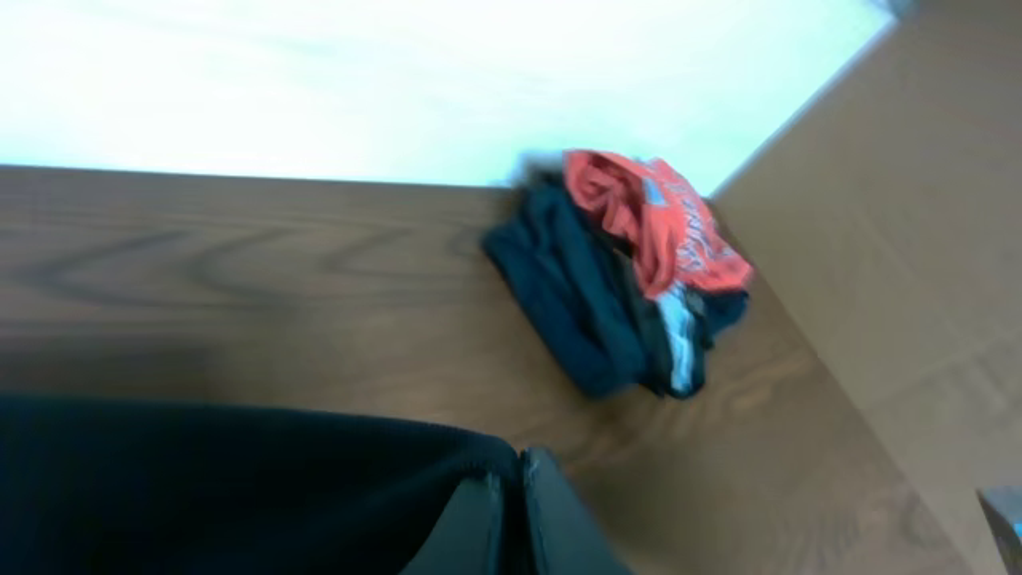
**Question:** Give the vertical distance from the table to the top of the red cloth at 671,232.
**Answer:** 154 mm

